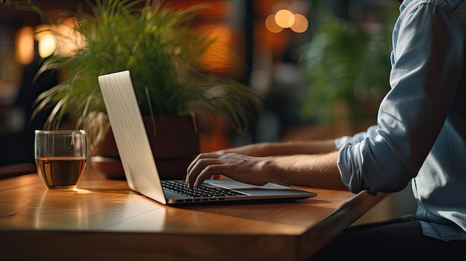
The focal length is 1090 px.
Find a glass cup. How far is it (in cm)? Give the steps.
Position in the image: (60, 157)
Edges: (58, 130), (62, 189)
Size in pixels = sqrt((62 - 58)^2 + (189 - 130)^2) = 59 px
Physical size ≈ 9.4 cm
Depth = focal length * physical size / size in pixels = 1090 * 9.4 / 59 = 173.7 cm
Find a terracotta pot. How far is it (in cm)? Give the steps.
Position in the image: (162, 145)
Edges: (91, 160), (198, 138)
Size in pixels = sqrt((198 - 91)^2 + (160 - 138)^2) = 109 px
Physical size ≈ 19.0 cm
Depth = focal length * physical size / size in pixels = 1090 * 19.0 / 109 = 190.0 cm
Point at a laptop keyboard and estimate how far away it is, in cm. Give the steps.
Position in the image: (199, 190)
Edges: (161, 186), (246, 194)
Size in pixels = sqrt((246 - 161)^2 + (194 - 186)^2) = 85 px
Physical size ≈ 12.8 cm
Depth = focal length * physical size / size in pixels = 1090 * 12.8 / 85 = 164.1 cm
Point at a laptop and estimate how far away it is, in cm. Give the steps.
Position in the image: (147, 166)
Edges: (98, 81), (308, 197)
Size in pixels = sqrt((308 - 98)^2 + (197 - 81)^2) = 240 px
Physical size ≈ 35.6 cm
Depth = focal length * physical size / size in pixels = 1090 * 35.6 / 240 = 161.7 cm
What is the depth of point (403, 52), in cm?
155.6
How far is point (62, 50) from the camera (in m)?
1.901
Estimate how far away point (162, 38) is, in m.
1.906
